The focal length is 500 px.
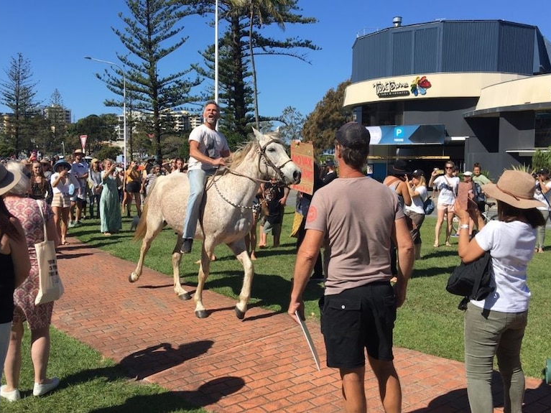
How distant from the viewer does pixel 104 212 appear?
13203 millimetres

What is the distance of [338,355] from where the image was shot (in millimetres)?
2942

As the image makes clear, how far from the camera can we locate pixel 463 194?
382cm

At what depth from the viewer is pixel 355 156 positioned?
9.90 feet

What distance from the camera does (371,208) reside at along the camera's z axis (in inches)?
117

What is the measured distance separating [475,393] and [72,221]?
14.1 m

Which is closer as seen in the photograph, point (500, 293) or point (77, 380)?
point (500, 293)

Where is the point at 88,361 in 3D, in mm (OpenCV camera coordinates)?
(-1816, 1508, 4775)

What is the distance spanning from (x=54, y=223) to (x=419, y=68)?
4375cm

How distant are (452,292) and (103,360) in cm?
337

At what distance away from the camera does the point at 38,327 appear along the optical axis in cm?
394

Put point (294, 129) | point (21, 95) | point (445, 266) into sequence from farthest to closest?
point (294, 129)
point (21, 95)
point (445, 266)

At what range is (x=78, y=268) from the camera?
358 inches

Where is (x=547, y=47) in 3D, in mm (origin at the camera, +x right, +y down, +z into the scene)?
(25471, -14860, 46894)

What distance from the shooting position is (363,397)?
3.02 meters

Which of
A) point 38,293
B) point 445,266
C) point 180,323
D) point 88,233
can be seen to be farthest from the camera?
point 88,233

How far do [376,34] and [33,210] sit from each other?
46366 millimetres

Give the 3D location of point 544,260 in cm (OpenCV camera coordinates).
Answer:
(543, 109, 1011)

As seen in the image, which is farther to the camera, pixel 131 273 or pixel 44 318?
pixel 131 273

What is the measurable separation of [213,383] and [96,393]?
98 centimetres

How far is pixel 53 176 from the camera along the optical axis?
1093 cm

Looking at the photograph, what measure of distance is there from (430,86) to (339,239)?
4284 cm

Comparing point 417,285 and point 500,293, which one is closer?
point 500,293
